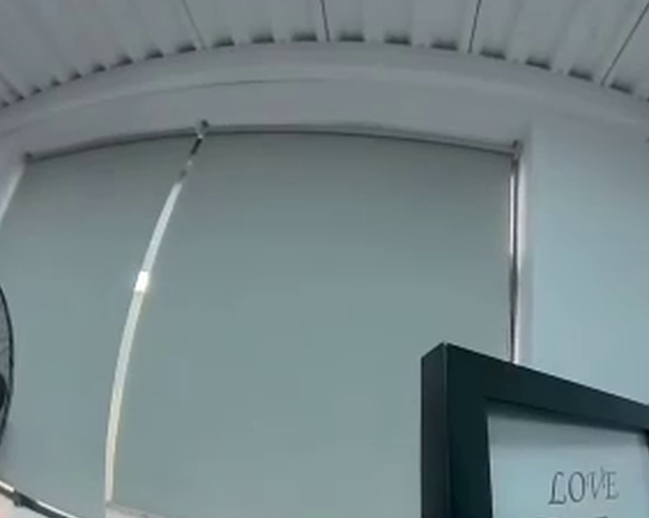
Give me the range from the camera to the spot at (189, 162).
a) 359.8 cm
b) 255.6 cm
b
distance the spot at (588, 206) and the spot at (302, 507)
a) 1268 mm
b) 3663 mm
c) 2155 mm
c
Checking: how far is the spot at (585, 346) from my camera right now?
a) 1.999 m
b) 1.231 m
b
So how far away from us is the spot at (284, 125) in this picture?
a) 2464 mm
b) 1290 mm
a
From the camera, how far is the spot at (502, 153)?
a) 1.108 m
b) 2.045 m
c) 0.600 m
b
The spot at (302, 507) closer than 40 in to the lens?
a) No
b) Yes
a
